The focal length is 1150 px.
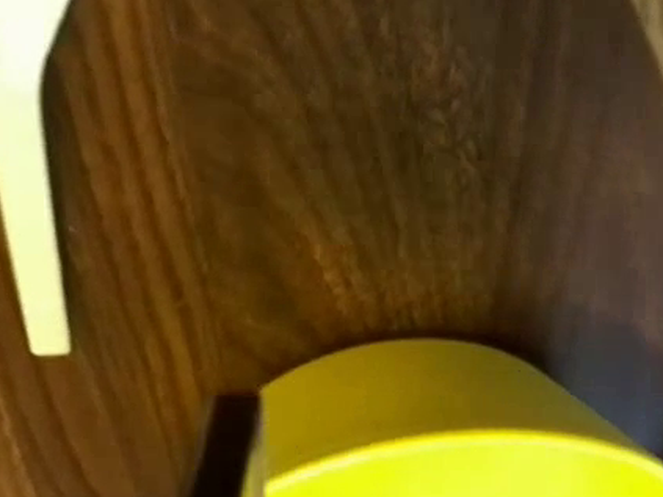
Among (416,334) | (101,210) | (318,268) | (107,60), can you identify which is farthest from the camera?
(416,334)

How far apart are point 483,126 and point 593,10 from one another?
0.127ft

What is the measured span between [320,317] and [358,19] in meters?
0.093

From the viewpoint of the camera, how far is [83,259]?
0.984 ft

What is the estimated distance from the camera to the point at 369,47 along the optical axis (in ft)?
0.889

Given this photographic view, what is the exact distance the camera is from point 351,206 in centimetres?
30.0

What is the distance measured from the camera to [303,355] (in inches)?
13.13

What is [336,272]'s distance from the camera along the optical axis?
1.031ft

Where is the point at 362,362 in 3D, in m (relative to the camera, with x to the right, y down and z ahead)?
(0.009, 0.032, 0.314)

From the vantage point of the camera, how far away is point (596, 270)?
32.8cm

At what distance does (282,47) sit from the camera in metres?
0.268

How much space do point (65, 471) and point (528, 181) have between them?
166 mm

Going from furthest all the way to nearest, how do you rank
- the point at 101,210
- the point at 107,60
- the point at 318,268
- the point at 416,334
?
the point at 416,334 > the point at 318,268 > the point at 101,210 > the point at 107,60

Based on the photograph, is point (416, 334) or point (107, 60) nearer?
point (107, 60)

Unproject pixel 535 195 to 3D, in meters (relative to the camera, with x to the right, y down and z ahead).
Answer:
(0.054, -0.014, 0.307)

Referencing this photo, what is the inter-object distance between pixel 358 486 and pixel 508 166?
124 mm

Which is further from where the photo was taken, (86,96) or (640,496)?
(640,496)

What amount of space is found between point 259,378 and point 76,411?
2.14 inches

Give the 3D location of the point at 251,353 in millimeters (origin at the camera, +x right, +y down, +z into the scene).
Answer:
(-23, 30, 330)

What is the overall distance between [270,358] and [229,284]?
1.22 inches

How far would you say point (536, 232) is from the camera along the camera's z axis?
0.315m

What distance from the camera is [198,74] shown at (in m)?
0.269
